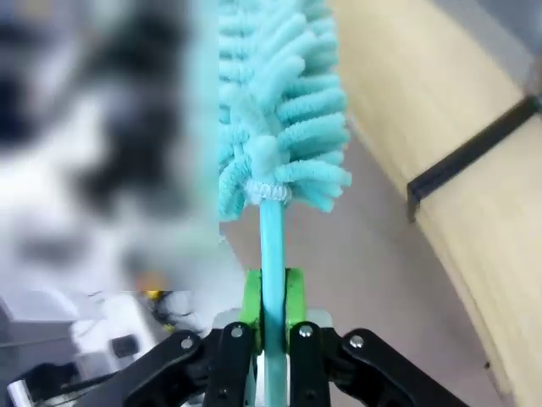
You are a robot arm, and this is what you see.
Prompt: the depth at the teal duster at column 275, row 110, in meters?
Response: 0.109 m.

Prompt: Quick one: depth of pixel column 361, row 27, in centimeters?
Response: 36.2 cm.

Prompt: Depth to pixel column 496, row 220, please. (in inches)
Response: 10.8 in.

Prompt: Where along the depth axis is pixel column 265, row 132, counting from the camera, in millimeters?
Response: 106 mm.

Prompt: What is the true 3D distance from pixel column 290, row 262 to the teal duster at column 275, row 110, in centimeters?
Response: 65.9 cm.

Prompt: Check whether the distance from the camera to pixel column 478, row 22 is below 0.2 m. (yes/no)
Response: No.

